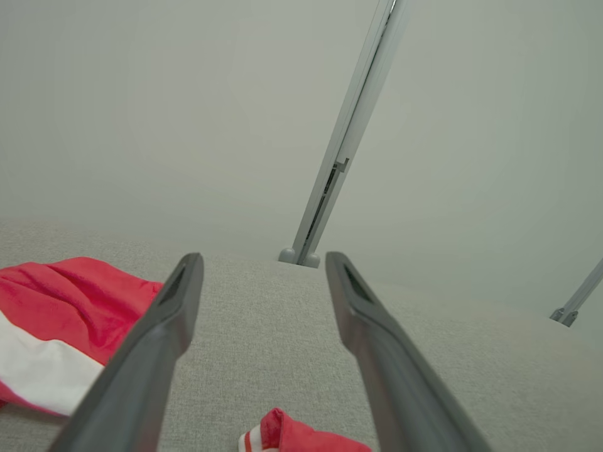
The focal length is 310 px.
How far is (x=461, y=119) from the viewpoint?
2.488ft

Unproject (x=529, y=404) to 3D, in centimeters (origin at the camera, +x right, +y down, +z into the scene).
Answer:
(25.6, 20.1, 34.4)

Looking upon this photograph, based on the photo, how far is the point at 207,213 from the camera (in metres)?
0.728

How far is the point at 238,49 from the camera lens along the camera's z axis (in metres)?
0.611

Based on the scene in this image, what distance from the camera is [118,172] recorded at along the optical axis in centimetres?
65.3

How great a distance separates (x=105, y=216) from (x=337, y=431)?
69.9cm

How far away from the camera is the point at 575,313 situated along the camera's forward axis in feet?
3.564

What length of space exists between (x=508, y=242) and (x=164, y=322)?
1064 millimetres

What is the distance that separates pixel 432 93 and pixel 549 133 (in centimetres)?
34.6

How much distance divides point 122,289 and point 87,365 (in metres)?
0.082

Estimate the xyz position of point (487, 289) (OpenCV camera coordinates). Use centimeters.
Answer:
(58.3, 20.2, 99.1)

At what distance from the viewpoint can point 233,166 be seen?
69.7 cm

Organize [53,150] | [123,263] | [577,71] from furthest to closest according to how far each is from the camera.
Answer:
1. [577,71]
2. [53,150]
3. [123,263]

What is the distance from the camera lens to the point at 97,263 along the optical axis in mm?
251

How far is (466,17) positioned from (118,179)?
83.1cm

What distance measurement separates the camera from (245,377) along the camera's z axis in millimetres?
235

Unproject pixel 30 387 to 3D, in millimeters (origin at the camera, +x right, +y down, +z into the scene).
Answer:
(-153, 92, 149)

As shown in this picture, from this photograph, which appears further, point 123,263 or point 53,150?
point 53,150

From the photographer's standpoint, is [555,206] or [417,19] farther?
[555,206]

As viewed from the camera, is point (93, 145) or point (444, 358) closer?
point (444, 358)

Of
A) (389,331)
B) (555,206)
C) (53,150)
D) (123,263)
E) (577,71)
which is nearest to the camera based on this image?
(389,331)

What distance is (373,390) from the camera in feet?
0.225

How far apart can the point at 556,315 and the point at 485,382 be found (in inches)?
39.41
